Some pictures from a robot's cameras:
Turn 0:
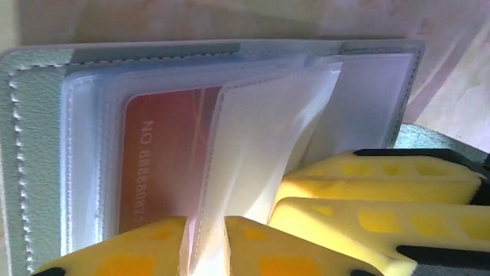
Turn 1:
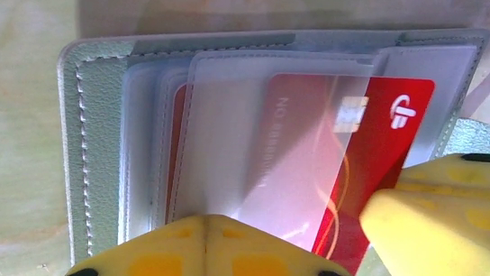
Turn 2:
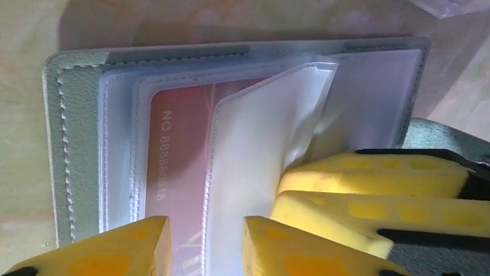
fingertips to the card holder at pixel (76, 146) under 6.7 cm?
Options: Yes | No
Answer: Yes
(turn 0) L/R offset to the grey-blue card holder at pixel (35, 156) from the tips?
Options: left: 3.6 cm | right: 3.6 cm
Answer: left: 3.6 cm
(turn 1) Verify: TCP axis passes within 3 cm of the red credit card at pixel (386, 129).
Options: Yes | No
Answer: No
